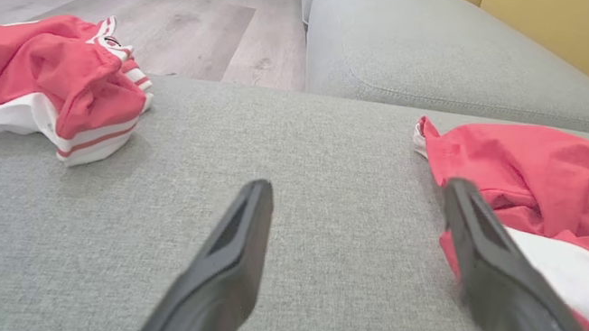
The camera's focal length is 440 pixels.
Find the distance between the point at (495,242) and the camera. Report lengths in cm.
8.2 cm

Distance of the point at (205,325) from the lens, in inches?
2.8 in

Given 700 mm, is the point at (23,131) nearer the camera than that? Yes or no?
Yes

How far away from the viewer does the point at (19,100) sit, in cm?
30.3 cm

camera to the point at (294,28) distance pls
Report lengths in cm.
209.6 cm

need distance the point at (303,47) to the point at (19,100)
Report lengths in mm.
1643 mm

